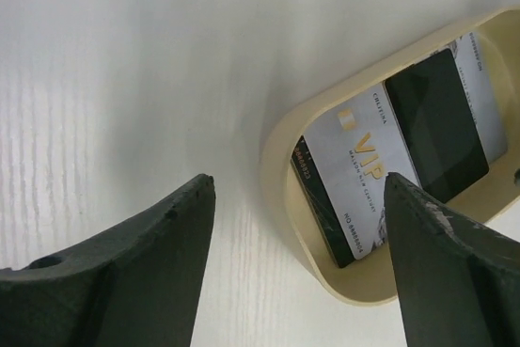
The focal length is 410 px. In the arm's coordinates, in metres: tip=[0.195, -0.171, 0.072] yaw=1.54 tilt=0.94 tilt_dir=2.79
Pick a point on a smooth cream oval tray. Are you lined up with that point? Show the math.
Smooth cream oval tray: at (514, 32)
Going straight down, the gripper lands at: (249, 168)
Offset right in the image ≈ 0.160 m
Offset up in the image ≈ 0.078 m
Image right, in the arm's axes = (cos(yaw), sin(yaw)) = (cos(1.54), sin(1.54)) = (0.031, 1.000)
Image up, in the arm's axes = (-sin(yaw), cos(yaw)) = (-1.000, 0.031)
Move = offset right × image right + offset up × image up = 0.160 × (0.031, 1.000) + 0.078 × (-1.000, 0.031) = (-0.073, 0.162) m
Goal = tip + move = (0.195, -0.171) + (-0.073, 0.162) = (0.122, -0.009) m
Distance to move = √((-0.073)² + 0.162²) = 0.178 m
Lined up (within 0.02 m)? 0.178 ≥ 0.02, so no
